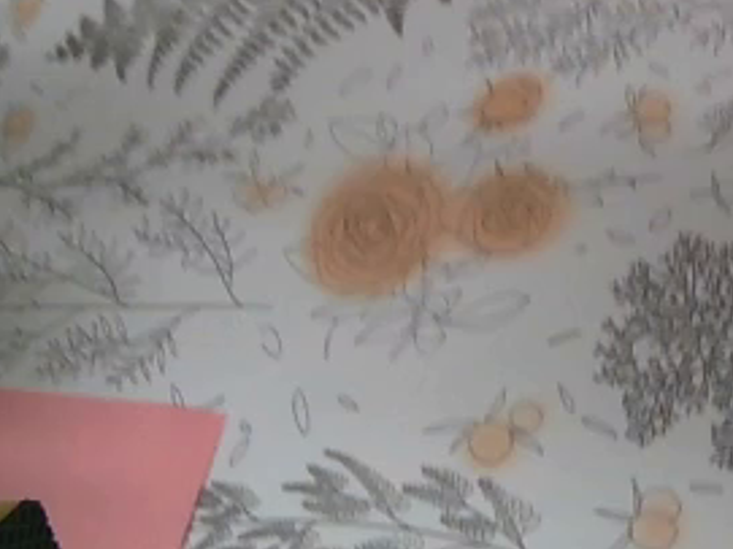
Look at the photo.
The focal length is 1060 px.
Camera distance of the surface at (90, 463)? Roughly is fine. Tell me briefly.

Maybe 32 centimetres.

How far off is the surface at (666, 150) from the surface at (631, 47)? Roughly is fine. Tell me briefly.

Approximately 4 centimetres.

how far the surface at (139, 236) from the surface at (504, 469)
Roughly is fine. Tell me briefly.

Around 15 centimetres, point to point.

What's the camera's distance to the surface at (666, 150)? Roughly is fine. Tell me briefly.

29 centimetres, roughly.

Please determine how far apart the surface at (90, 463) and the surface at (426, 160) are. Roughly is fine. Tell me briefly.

Roughly 13 centimetres in a straight line.

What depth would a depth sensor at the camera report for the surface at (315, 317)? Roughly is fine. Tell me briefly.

About 32 centimetres.

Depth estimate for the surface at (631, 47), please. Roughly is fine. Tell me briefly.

31 centimetres.

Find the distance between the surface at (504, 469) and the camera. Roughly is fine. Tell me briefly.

Somewhere near 27 centimetres.

